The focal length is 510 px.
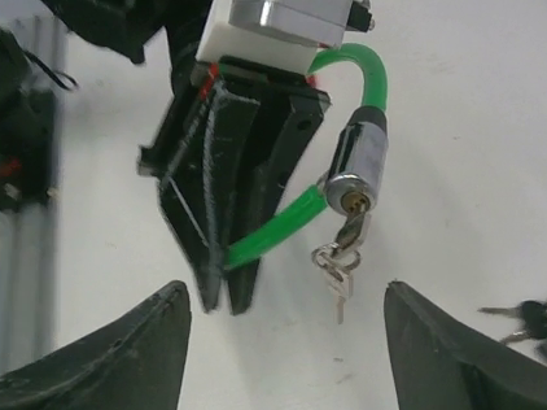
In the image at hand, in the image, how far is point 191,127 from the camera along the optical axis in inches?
10.52

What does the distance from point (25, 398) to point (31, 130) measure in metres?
0.585

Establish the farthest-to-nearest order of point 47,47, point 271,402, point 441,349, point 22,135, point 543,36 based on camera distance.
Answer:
point 47,47
point 543,36
point 22,135
point 271,402
point 441,349

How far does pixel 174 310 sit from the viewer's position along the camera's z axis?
12.4cm

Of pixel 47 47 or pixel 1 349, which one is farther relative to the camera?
pixel 47 47

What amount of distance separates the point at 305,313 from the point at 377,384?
8.6 centimetres

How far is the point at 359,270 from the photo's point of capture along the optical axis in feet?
1.482

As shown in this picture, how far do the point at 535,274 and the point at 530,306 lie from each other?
39 mm

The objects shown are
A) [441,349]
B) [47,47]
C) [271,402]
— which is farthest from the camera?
[47,47]

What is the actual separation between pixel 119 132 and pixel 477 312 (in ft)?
1.449

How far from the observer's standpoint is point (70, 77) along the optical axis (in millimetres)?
672

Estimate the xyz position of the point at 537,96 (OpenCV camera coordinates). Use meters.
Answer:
(0.304, -0.125, 0.573)

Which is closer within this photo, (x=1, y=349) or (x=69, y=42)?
(x=1, y=349)

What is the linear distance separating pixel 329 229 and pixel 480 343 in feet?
1.288

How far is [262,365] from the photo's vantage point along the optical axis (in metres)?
0.405

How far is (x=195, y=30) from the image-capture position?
30.1 cm

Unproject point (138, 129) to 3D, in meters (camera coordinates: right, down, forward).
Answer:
(-0.161, -0.090, 0.613)

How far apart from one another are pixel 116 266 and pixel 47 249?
3.25 inches

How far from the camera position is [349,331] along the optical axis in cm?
41.5

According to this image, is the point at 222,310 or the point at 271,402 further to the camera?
the point at 222,310

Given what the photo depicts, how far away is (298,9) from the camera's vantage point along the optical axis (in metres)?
0.206

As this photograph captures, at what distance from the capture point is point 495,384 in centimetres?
7.1

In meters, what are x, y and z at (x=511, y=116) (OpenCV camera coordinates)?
(0.266, -0.099, 0.558)
